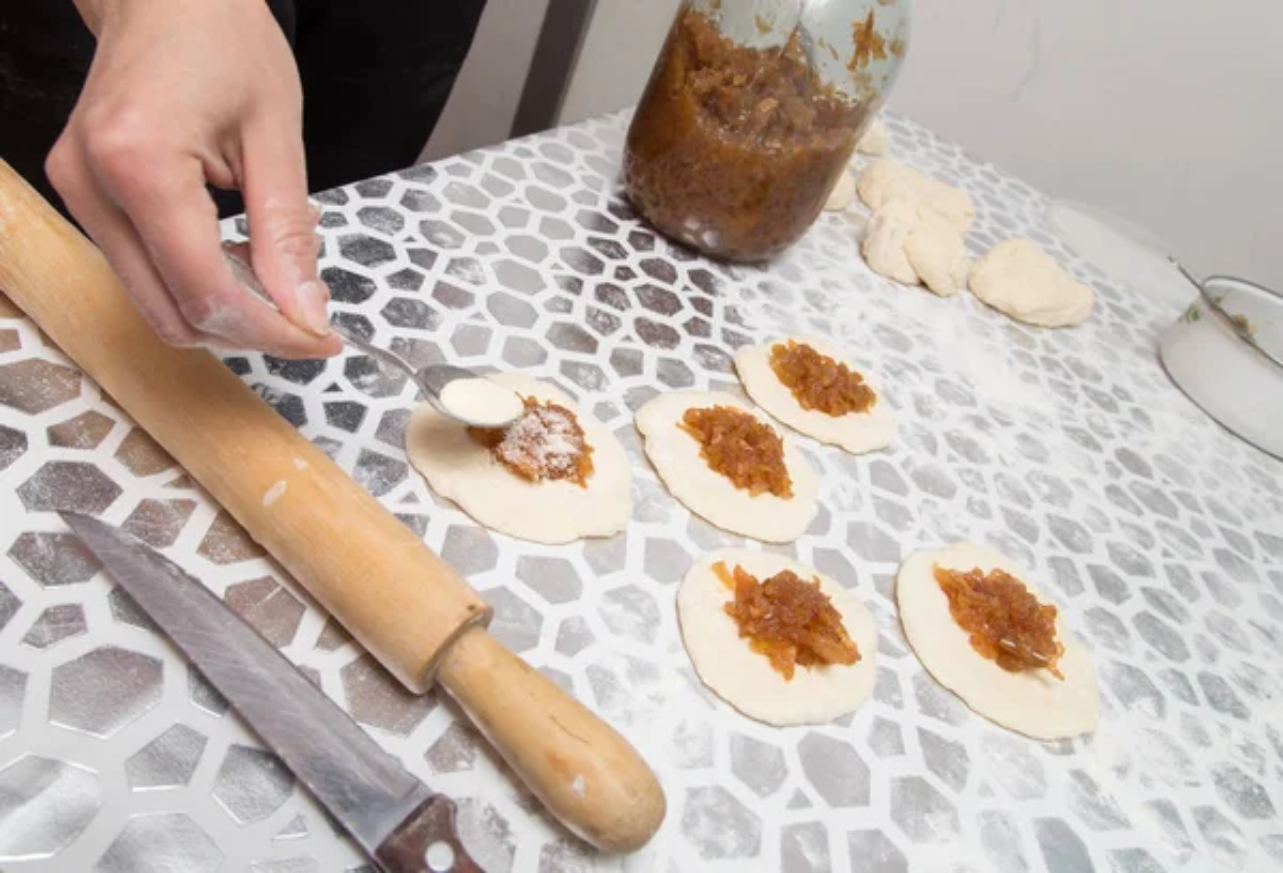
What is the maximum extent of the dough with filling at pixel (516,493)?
8.5 cm
